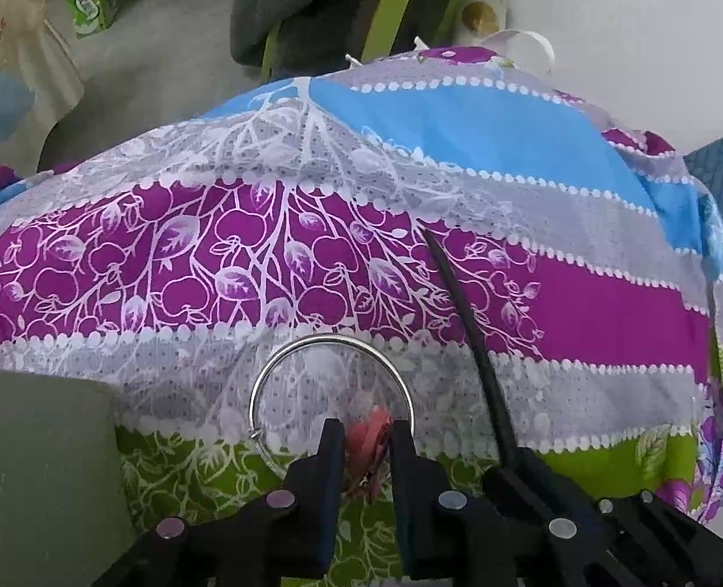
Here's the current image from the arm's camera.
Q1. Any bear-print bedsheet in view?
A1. Nope

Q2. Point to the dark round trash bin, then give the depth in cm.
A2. No dark round trash bin in view

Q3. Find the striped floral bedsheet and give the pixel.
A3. (578, 306)

